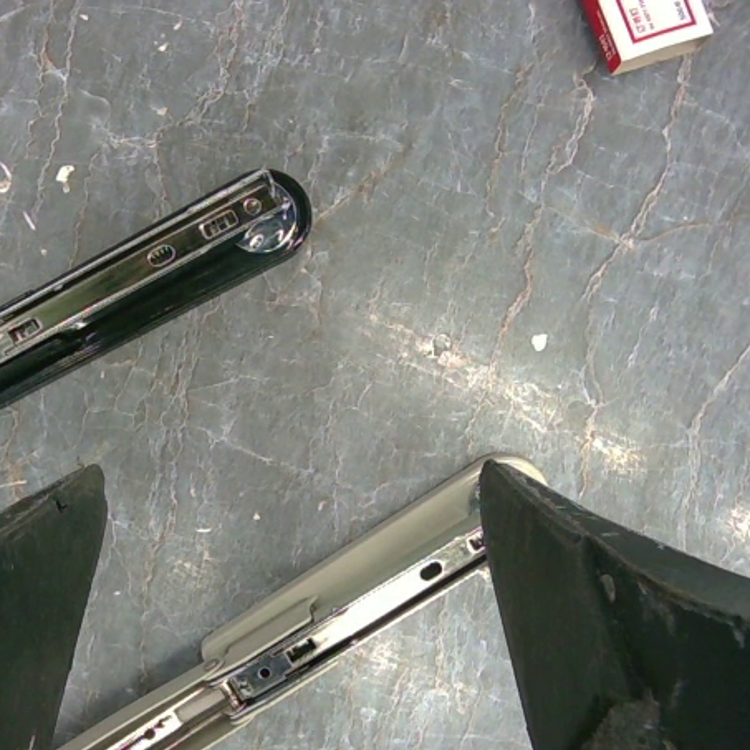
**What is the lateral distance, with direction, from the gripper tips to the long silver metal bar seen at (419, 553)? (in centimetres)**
Close to 4.7 centimetres to the right.

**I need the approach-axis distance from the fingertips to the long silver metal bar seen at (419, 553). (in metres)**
0.031 metres or so.

